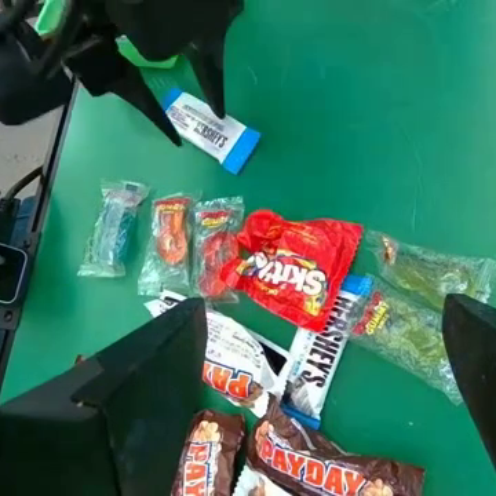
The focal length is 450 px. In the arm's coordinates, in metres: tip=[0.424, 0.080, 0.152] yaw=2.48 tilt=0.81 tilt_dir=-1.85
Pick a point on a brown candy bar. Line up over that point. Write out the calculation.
Brown candy bar: at (205, 467)
Where the gripper would land: (401, 375)
Offset right in the picture ≈ -0.103 m
Offset up in the picture ≈ -0.045 m
Picture right, in the arm's axes = (cos(yaw), sin(yaw)) = (cos(2.48), sin(2.48)) = (-0.789, 0.614)
Picture up, in the arm's axes = (-sin(yaw), cos(yaw)) = (-0.614, -0.789)
Move = offset right × picture right + offset up × picture up = -0.103 × (-0.789, 0.614) + (-0.045) × (-0.614, -0.789) = (0.109, -0.028) m
Goal = tip + move = (0.424, 0.080) + (0.109, -0.028) = (0.533, 0.052) m
Length of the move = √(0.109² + (-0.028)²) = 0.113 m
Lined up before the move (within 0.02 m)? 0.113 ≥ 0.02, so no
